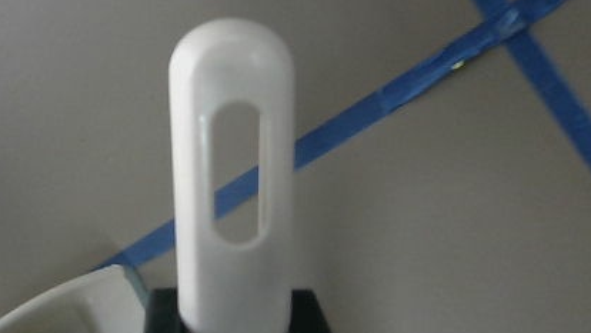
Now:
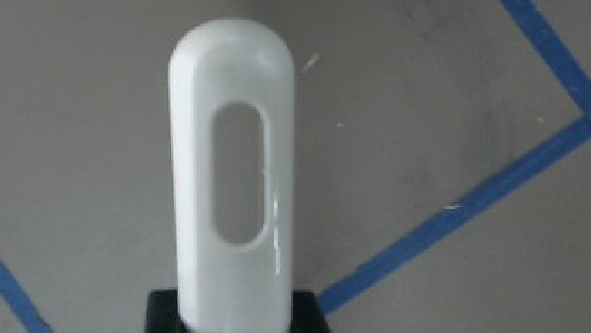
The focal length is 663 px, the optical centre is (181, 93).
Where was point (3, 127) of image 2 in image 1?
out of view
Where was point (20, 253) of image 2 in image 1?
out of view
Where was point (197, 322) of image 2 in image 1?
moved
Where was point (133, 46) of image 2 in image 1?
out of view
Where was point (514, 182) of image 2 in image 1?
out of view
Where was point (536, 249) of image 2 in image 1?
out of view
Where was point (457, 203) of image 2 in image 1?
out of view
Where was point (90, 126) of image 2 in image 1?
out of view
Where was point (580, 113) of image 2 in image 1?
out of view
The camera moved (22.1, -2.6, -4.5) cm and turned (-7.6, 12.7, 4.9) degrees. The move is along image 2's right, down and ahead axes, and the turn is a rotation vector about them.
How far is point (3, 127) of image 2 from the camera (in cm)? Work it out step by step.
In image 1: out of view, so can't triangulate
Estimated depth ~ 29.0 cm
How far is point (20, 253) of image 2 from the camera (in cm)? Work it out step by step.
In image 1: out of view, so can't triangulate
Estimated depth ~ 29.5 cm
